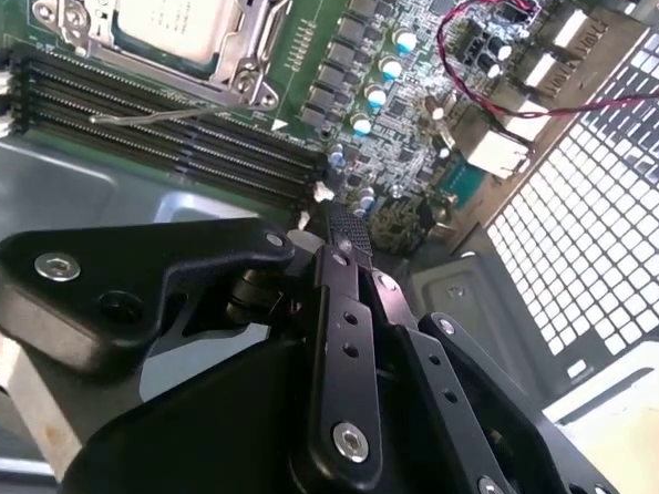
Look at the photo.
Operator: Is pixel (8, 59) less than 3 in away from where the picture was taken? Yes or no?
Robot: no
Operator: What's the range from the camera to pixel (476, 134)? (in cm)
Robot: 19.9 cm
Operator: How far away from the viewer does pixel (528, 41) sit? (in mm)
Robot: 191 mm
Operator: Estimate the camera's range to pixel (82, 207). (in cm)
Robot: 19.4 cm
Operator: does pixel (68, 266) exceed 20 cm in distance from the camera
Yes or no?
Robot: no
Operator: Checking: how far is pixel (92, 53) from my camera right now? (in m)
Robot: 0.182 m
